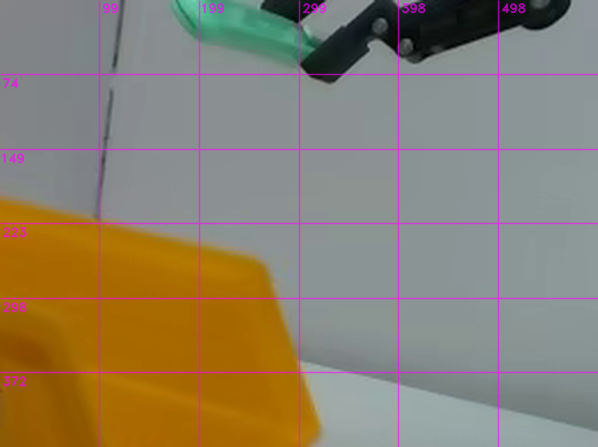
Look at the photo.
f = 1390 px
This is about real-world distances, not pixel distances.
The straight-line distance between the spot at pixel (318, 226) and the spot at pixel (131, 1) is 18cm.
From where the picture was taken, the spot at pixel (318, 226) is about 86cm away.
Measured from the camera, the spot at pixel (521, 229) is 83cm away.
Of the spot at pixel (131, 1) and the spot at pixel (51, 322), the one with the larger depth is the spot at pixel (131, 1).
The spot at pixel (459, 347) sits 85cm from the camera.
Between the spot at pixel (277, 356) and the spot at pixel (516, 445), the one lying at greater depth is the spot at pixel (516, 445).
